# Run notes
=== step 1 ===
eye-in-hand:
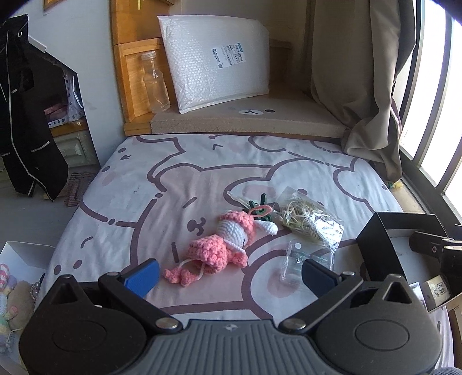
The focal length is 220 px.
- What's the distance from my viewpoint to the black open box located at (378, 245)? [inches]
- 10.2 in
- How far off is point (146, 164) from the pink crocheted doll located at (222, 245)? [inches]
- 11.6 in
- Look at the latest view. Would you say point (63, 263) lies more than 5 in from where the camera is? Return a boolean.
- true
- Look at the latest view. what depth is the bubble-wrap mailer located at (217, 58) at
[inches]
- 20.7 in
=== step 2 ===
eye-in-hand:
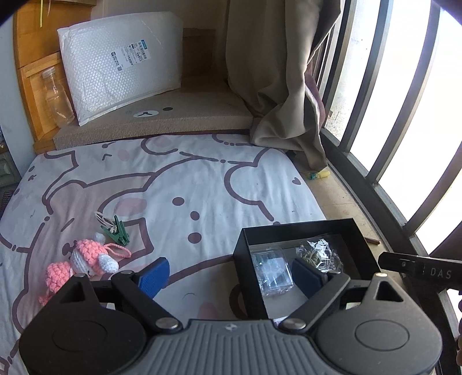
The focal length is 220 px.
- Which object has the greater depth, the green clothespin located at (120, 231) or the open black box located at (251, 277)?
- the green clothespin
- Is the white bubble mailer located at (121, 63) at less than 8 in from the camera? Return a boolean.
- false
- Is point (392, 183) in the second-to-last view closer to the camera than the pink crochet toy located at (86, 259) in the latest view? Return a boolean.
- false
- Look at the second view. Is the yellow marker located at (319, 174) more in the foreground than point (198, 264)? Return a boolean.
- false
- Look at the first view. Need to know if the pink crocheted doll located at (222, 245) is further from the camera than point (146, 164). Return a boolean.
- false
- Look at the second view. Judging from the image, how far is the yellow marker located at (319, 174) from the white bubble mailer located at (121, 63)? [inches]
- 26.1 in
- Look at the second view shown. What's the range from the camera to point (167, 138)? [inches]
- 19.8 in
